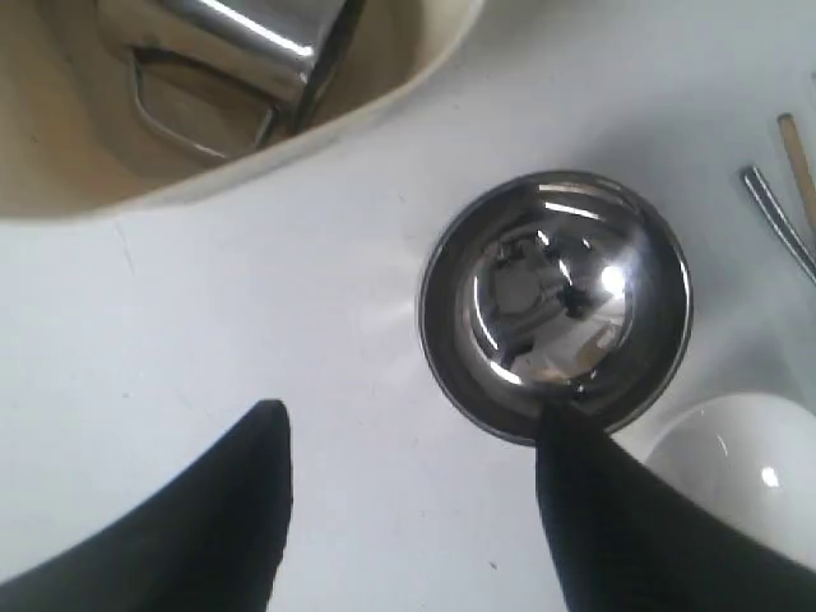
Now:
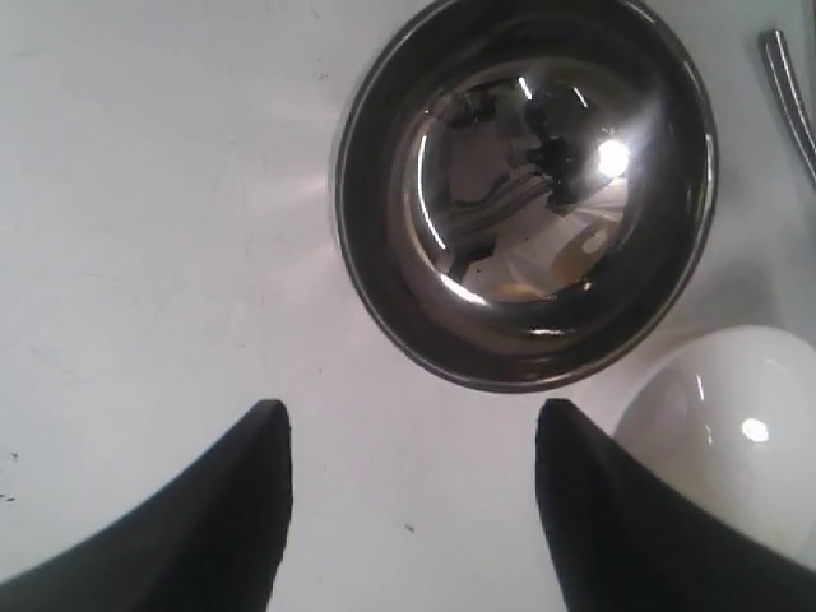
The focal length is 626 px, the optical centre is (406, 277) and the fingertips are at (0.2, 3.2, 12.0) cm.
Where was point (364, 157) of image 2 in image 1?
[436, 292]
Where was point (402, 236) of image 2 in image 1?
[466, 341]
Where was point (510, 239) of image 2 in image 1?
[544, 339]
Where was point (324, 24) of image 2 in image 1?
[409, 203]
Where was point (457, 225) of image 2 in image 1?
[504, 331]
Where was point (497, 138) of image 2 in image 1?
[528, 271]
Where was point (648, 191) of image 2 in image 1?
[640, 302]
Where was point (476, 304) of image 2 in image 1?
[522, 385]
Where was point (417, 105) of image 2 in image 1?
[472, 253]
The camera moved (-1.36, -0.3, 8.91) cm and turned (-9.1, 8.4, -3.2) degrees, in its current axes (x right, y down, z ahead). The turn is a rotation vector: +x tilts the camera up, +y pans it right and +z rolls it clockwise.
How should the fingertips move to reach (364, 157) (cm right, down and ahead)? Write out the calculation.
Match in image 1: (436, 292)
Lens distortion: small
With the camera's turn undone = (436, 292) rotated by (9.1, -8.4, 3.2) degrees = (346, 191)
Disparity in y = 191 − 157 = 34 px
Pixels from centre = 191 − 277 = -86 px
Depth = (focal length × move down − pixels from centre × move ahead) / disparity = (626 × (-0.3) − (-86) × 8.91) / 34 = (-187.8 − (-766.26)) / 34 = 578.46 / 34 = 17.0 cm
Right of the camera = (x − centre x) × depth / focal length = (364 − 406) × 17.0 / 626 = -1.1 cm
Down from the camera = (y − centre y) × depth / focal length = (157 − 277) × 17.0 / 626 = -3.3 cm
Offset = (right, down, depth) − fingertips = (-1.1, -3.3, 17.0) − (0.2, 3.2, 12.0) = (-1.3, -6.5, 5.0) cm
If I closed now, would that point be between the fingertips? no
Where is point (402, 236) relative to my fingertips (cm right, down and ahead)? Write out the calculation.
Match in image 1: (466, 341)
Lens distortion: small
With the camera's turn undone = (466, 341) rotated by (9.1, -8.4, 3.2) degrees = (373, 242)
Disparity in x = 373 − 402 = -29 px
Pixels from centre = 373 − 406 = -33 px
Depth = (focal length × move right − pixels from centre × move ahead) / disparity = (626 × (-1.36) − (-33) × 8.91) / (-29) = (-851.36 − (-294.03)) / (-29) = -557.33 / (-29) = 19.2 cm
Right of the camera = (x − centre x) × depth / focal length = (402 − 406) × 19.2 / 626 = -0.1 cm
Down from the camera = (y − centre y) × depth / focal length = (236 − 277) × 19.2 / 626 = -1.3 cm
Offset = (right, down, depth) − fingertips = (-0.1, -1.3, 19.2) − (0.2, 3.2, 12.0) = (-0.3, -4.5, 7.2) cm
If I closed now, would that point be between the fingertips? no
